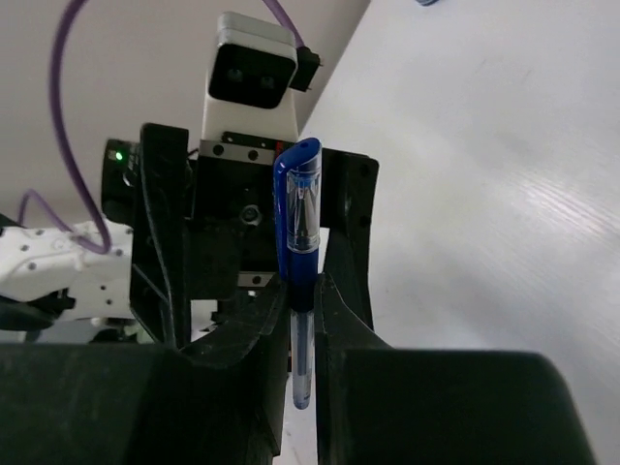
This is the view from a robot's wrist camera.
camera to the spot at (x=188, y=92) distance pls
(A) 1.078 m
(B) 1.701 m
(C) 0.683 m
C
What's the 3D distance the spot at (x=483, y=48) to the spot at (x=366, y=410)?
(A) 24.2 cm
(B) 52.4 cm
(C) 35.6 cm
B
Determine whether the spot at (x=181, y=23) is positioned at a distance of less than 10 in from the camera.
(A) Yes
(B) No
B
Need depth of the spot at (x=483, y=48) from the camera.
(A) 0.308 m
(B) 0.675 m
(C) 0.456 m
C
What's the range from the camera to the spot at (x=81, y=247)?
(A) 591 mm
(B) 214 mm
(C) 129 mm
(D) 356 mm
D
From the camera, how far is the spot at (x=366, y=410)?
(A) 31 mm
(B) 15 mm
A
